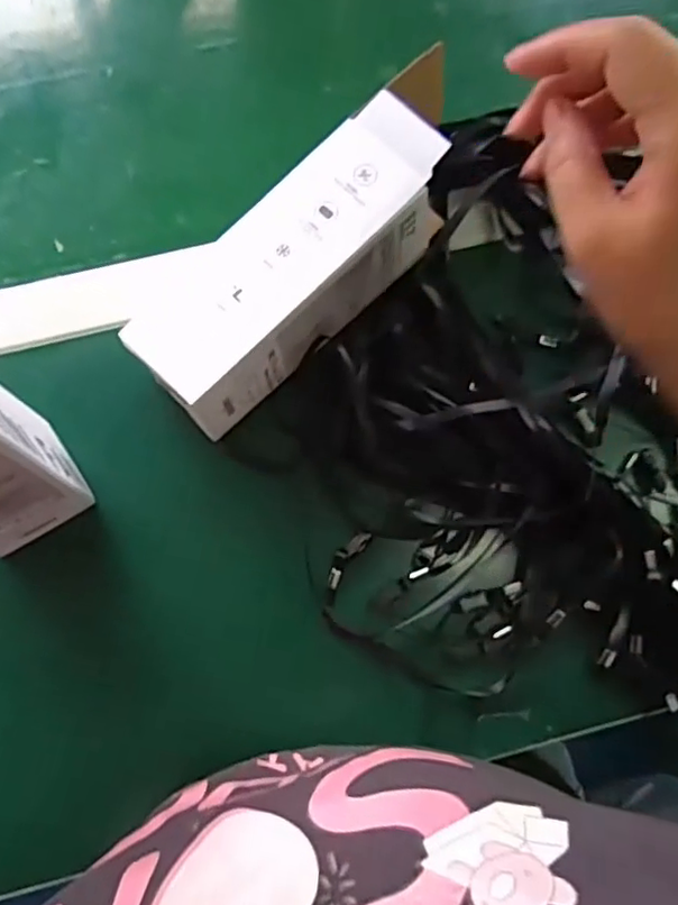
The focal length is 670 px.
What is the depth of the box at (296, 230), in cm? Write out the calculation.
Edge pixels: (121, 343), (444, 47)
Actual size ~ 25.1 cm
Apparent size = sqrt((444 - 121)**2 + (343 - 47)**2) = 438 px
Depth = focal length * actual size / apparent size = 670 * 25.1 / 438 = 38.4 cm
